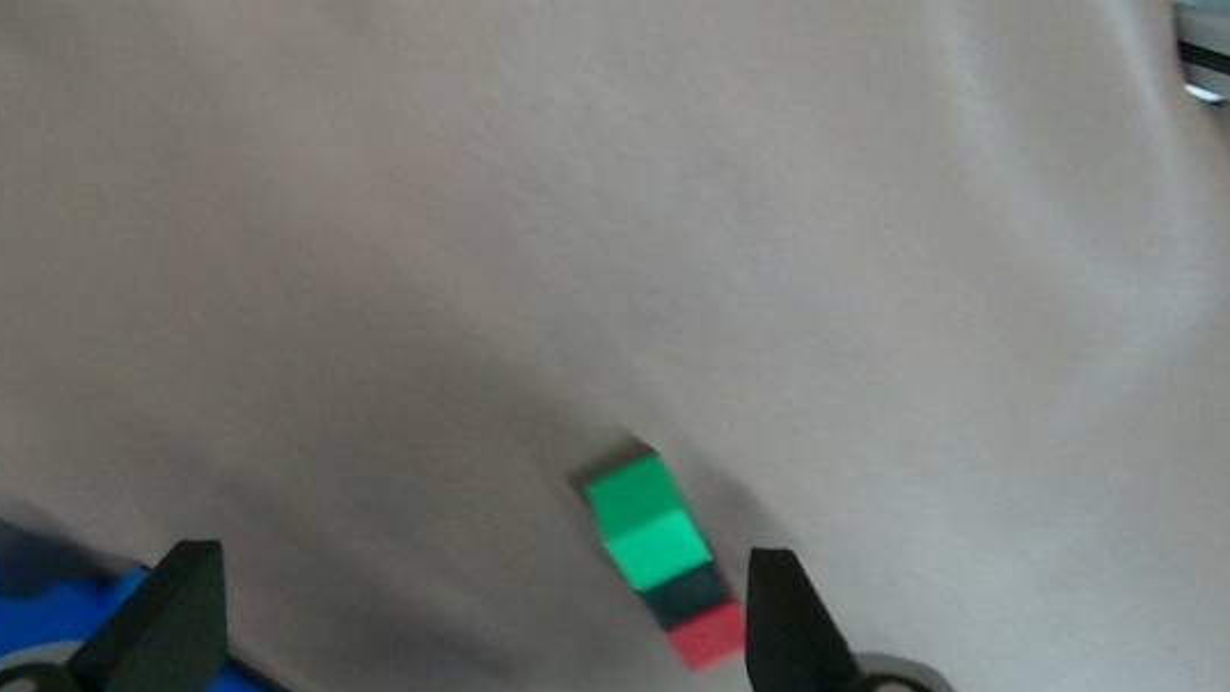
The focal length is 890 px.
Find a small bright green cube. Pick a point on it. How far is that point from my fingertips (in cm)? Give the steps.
Where the fingertips would meet: pixel (485, 601), depth ≈ 16.4 cm
Small bright green cube: pixel (651, 532), depth ≈ 36.0 cm
Ahead = object depth - fingertip depth = 36.0 - 16.4 = 19.6 cm
Right of the fingertips ≈ 5.5 cm
Down from the fingertips ≈ 4.6 cm
Total distance = √(ahead² + right² + down²) = √(19.6² + 5.5² + 4.6²) = 20.9 cm
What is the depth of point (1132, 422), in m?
0.423
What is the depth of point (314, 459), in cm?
34.8
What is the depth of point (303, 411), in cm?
33.7
